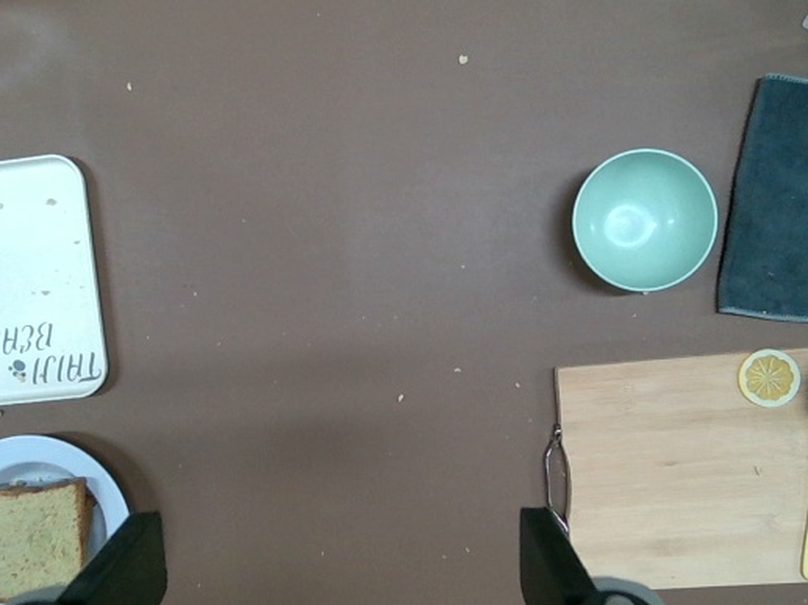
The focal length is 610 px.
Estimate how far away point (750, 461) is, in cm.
60.6
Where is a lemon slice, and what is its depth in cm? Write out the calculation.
Location: (771, 374)
Edges: (743, 361), (794, 395)
Size in the image = √((794 − 743)² + (395 − 361)²) = 61 px
Actual size ≈ 6.0 cm
Depth = focal length × actual size ÷ size in the image = 610 × 6.0 ÷ 61 = 60.0 cm
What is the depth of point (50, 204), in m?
0.660
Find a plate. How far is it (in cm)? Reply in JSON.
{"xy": [33, 460], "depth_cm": 64.7}
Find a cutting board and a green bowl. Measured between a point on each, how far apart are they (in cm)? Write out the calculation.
Cutting board: at (690, 476), depth ≈ 61.2 cm
Green bowl: at (646, 207), depth ≈ 60.2 cm
Gap in the image plane ≈ 27.7 cm
Depth gap = 61.2 − 60.2 = 1.0 cm
Total distance = √(gap in the image plane² + depth gap²) = √(27.7² + 1.0²) = 27.7 cm
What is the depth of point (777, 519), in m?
0.607
